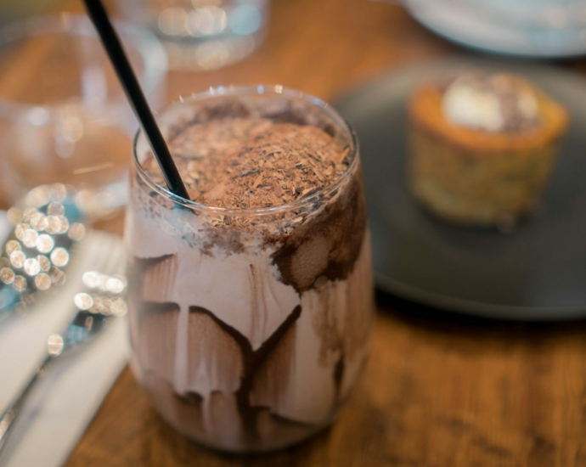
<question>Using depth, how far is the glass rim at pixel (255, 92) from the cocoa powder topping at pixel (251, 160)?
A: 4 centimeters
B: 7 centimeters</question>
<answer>A</answer>
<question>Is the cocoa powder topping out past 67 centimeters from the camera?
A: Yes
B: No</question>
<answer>B</answer>
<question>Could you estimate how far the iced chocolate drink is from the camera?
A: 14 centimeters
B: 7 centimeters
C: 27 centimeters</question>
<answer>C</answer>
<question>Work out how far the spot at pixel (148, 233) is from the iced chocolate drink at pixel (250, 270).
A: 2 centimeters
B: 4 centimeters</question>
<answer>B</answer>
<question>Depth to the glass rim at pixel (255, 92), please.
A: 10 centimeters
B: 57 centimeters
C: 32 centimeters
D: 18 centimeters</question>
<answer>C</answer>
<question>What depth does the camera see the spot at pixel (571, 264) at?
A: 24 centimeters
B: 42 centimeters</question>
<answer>B</answer>
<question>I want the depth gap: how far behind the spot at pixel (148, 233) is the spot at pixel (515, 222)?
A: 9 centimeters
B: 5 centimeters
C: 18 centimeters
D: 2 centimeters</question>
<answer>C</answer>
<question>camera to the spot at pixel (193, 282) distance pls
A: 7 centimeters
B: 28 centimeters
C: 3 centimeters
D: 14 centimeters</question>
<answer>B</answer>
